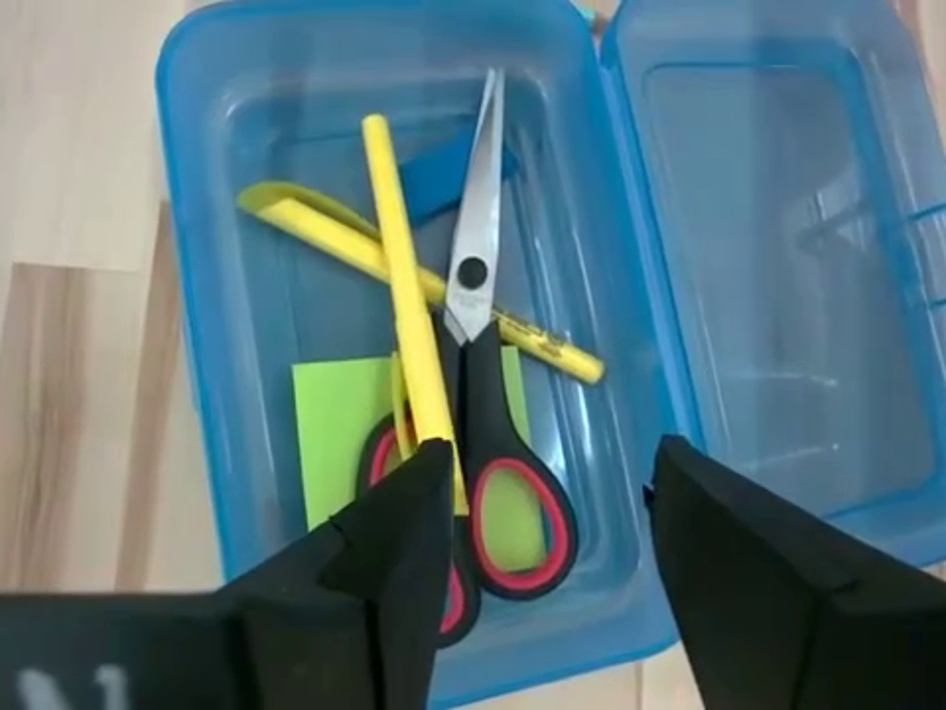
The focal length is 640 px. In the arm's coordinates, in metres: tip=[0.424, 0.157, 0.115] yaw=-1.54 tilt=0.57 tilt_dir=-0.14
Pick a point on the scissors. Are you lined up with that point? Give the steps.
Scissors: at (495, 452)
Spot straight below the gripper: (491, 478)
Gap right in the image ≈ 0.001 m
Gap up in the image ≈ 0.008 m
Image right, in the arm's axes = (cos(yaw), sin(yaw)) = (cos(-1.54), sin(-1.54)) = (0.031, -1.000)
Image up, in the arm's axes = (-sin(yaw), cos(yaw)) = (1.000, 0.031)
Move = gap right × image right + gap up × image up = 0.001 × (0.031, -1.000) + 0.008 × (1.000, 0.031) = (0.008, -0.001) m
Target = tip + move = (0.424, 0.157) + (0.008, -0.001) = (0.432, 0.156) m
Length of the move = √(0.008² + (-0.001)²) = 0.008 m
Lined up (within 0.02 m)? 0.008 < 0.02, so yes
